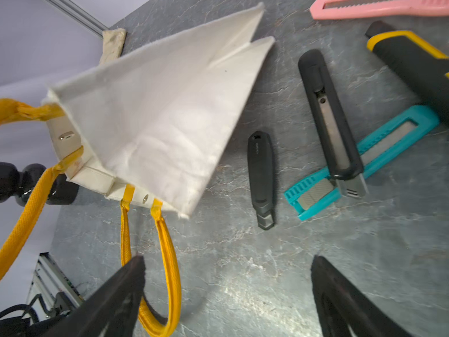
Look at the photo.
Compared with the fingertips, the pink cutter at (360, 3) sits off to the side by 14.5 cm to the right.
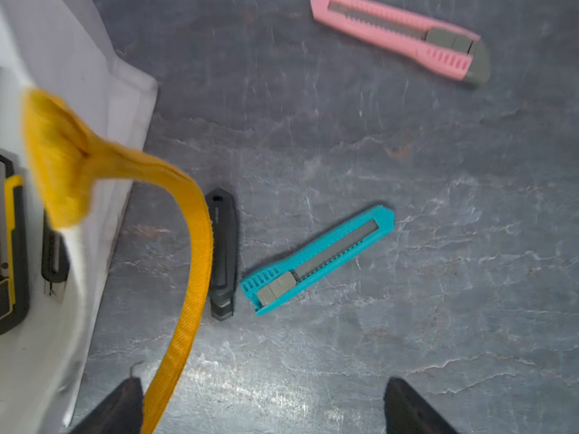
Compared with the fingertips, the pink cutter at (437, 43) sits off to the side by 14.8 cm to the right.
